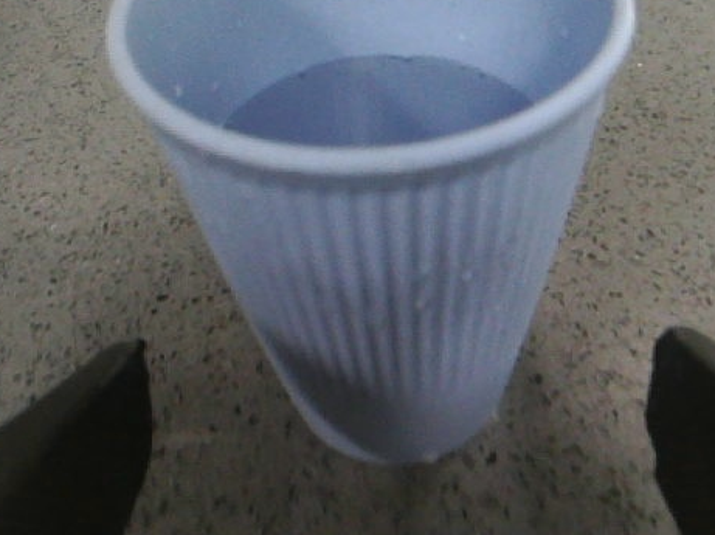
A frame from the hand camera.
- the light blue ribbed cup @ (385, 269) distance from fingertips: 0.020m
